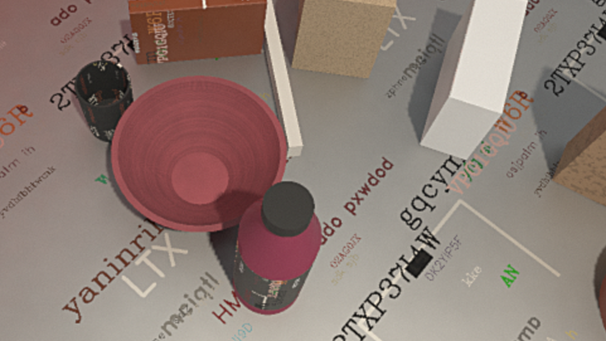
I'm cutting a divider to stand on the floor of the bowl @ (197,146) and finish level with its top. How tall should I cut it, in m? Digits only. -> 0.051
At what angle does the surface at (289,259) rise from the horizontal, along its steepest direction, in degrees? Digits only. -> 66
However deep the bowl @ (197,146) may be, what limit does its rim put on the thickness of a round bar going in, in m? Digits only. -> 0.121
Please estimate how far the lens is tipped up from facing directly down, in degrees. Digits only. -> 26
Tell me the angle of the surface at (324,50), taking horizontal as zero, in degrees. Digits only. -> 90
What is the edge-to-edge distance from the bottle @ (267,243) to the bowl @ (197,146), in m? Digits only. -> 0.008
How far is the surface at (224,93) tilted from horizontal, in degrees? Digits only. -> 61
